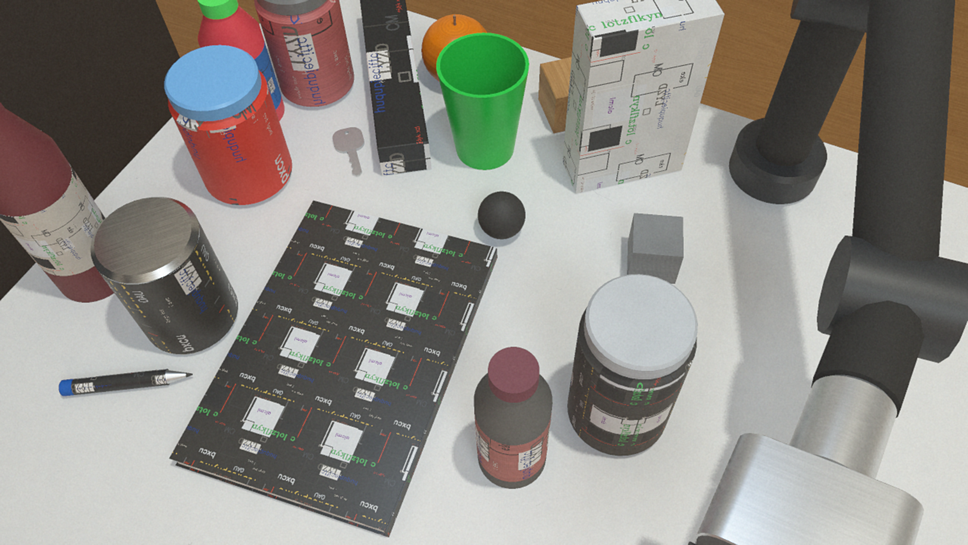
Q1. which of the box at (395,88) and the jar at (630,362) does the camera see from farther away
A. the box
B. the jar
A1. A

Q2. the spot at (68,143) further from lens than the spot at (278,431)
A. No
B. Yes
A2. B

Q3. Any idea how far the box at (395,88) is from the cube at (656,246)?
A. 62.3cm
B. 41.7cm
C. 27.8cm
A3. C

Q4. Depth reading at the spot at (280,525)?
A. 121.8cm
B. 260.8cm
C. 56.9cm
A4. C

